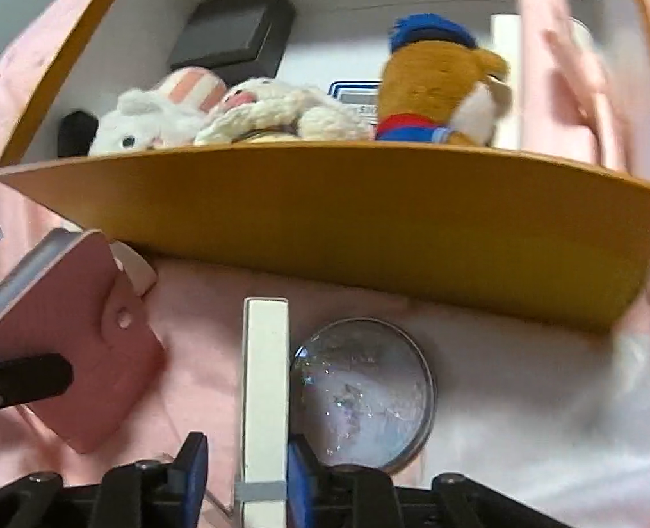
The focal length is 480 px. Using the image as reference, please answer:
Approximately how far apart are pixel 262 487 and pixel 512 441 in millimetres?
87

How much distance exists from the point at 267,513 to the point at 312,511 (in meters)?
0.03

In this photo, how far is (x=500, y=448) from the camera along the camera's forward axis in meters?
0.14

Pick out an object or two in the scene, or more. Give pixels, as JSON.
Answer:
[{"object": "white box", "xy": [264, 406]}]

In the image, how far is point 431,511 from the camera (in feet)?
0.26

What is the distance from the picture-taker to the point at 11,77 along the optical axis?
0.30m

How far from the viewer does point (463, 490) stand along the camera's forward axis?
0.08m

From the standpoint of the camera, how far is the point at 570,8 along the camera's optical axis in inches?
9.28

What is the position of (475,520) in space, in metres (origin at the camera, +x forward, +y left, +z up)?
(0.070, -0.027, -0.042)

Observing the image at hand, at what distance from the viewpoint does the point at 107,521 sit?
2.46 inches

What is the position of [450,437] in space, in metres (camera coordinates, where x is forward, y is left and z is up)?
(0.155, -0.045, -0.058)

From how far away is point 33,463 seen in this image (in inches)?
6.52

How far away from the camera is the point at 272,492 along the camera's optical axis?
0.11 metres

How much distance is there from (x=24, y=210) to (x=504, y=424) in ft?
0.88
